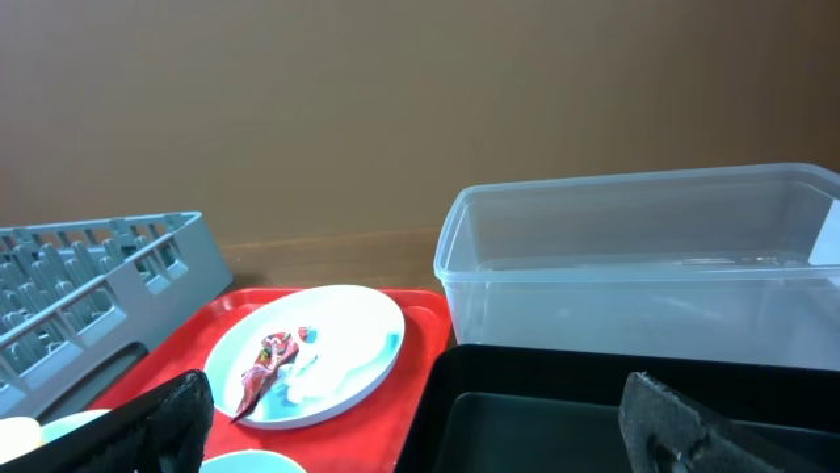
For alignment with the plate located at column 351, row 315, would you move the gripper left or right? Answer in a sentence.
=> For alignment with the plate located at column 351, row 315, the direction of travel is left.
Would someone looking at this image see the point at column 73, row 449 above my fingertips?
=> No.
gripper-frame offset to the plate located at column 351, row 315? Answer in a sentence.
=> The hand-frame displacement from the fingertips to the plate located at column 351, row 315 is 0.069 meters left, 0.187 meters down and 0.293 meters forward.
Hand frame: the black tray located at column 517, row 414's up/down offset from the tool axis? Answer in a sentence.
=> In the wrist view, the vertical jog that puts the tool tip in line with the black tray is 0.175 meters down.
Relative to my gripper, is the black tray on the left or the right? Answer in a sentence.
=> The side of the gripper that the black tray is on is the right.
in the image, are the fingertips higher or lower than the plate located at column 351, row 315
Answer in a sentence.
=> In the image, the fingertips appear lower than the plate located at column 351, row 315.
